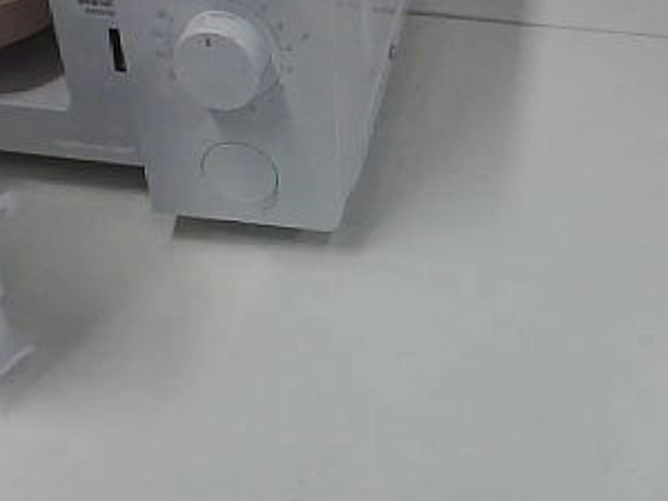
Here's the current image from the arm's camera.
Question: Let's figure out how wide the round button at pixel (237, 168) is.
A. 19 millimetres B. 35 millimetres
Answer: B. 35 millimetres

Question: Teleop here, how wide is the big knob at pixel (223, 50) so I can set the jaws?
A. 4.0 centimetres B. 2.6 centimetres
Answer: A. 4.0 centimetres

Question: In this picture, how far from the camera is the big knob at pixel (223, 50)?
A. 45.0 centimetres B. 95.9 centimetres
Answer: A. 45.0 centimetres

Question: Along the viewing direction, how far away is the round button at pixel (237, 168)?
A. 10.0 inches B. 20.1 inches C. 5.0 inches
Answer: B. 20.1 inches

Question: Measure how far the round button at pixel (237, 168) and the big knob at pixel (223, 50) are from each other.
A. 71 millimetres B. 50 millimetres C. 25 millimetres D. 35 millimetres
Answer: A. 71 millimetres

